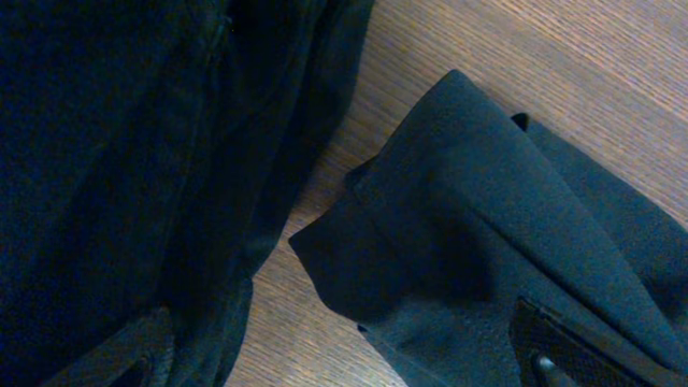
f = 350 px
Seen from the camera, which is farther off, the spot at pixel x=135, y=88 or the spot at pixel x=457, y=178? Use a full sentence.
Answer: Of the spot at pixel x=135, y=88 and the spot at pixel x=457, y=178, the camera is farther from the spot at pixel x=457, y=178.
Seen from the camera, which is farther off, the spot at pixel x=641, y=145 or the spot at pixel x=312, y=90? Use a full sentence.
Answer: Of the spot at pixel x=641, y=145 and the spot at pixel x=312, y=90, the camera is farther from the spot at pixel x=641, y=145.
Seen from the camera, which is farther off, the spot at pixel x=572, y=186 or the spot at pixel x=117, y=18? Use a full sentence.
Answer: Of the spot at pixel x=572, y=186 and the spot at pixel x=117, y=18, the camera is farther from the spot at pixel x=572, y=186.
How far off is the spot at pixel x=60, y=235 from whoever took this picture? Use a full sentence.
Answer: In this image, the depth of the spot at pixel x=60, y=235 is roughly 0.061 m.
